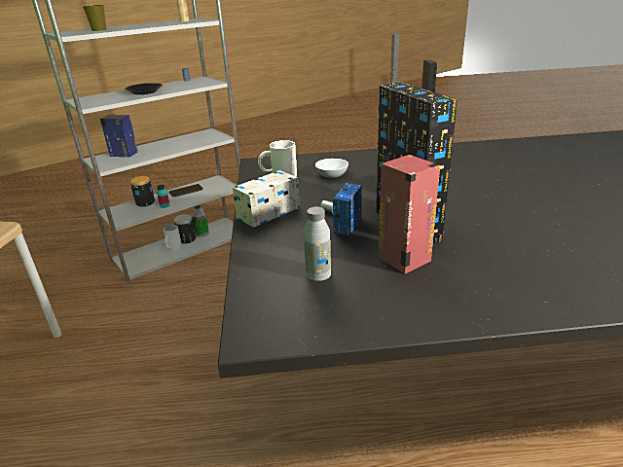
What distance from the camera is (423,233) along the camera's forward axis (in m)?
0.848

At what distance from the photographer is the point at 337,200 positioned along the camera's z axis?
3.177ft

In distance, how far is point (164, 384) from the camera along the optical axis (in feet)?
4.892

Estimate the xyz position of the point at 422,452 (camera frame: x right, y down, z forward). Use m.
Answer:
(0.296, 0.583, 1.242)

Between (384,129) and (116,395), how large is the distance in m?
1.158

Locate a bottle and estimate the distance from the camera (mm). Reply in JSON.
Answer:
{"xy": [316, 245], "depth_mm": 820}

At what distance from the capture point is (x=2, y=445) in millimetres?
1321

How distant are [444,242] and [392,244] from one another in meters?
0.151

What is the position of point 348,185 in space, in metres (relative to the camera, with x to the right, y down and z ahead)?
(0.080, -0.106, 1.029)

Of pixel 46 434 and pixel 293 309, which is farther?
pixel 46 434

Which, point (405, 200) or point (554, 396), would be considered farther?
point (554, 396)

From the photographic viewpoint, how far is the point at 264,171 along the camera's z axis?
50.29 inches

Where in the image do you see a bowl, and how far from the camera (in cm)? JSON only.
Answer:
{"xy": [332, 165], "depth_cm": 131.8}

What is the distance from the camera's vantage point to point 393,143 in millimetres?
949

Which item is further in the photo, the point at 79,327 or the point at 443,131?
the point at 79,327

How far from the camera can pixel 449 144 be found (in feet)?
2.816

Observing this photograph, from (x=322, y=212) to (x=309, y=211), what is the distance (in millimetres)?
24

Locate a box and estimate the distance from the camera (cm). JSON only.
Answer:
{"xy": [407, 211], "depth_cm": 80.3}

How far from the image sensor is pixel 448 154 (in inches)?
34.16

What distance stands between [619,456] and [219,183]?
1822mm
